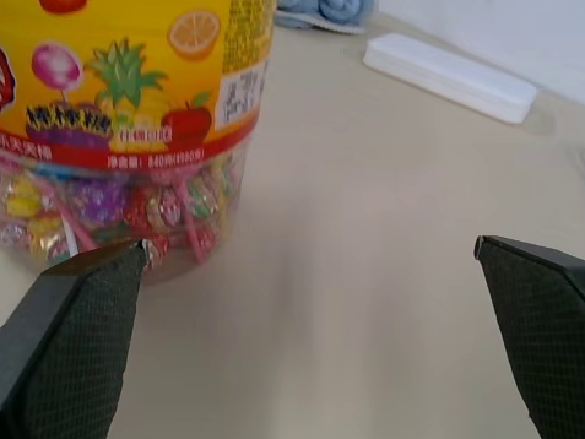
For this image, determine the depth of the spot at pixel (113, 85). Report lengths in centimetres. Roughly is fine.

Roughly 14 cm.

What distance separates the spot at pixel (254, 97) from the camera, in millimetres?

Roughly 185 mm.

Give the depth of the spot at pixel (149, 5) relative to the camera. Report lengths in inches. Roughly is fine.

Roughly 5 in.

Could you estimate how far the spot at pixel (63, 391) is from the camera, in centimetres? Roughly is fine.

Roughly 6 cm.

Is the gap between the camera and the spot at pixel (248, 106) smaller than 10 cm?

No.

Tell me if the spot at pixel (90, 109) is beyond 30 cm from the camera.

No.

